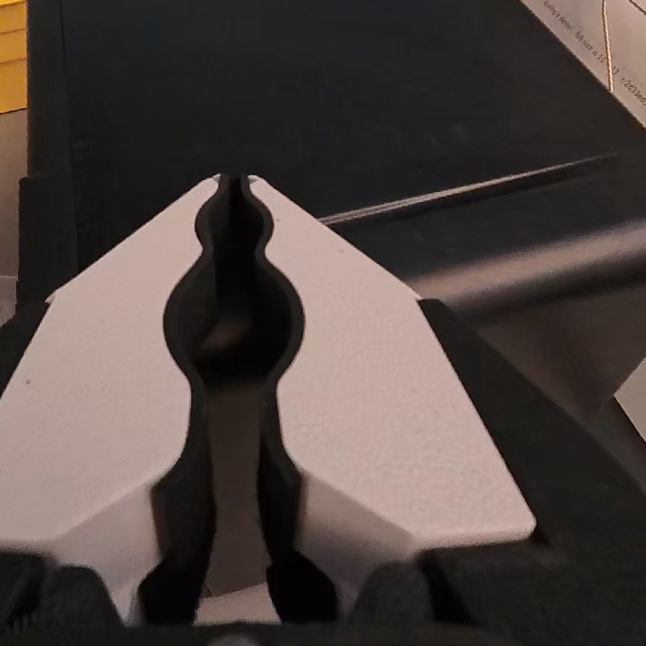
3D dist the spot at column 98, row 555 to the black cabinet near column 305, row 38 (m): 0.17
which nearer the black cabinet near column 305, row 38 or the spot at column 283, row 161: spot at column 283, row 161
camera-to-spot at column 111, row 73 distance (m): 0.18
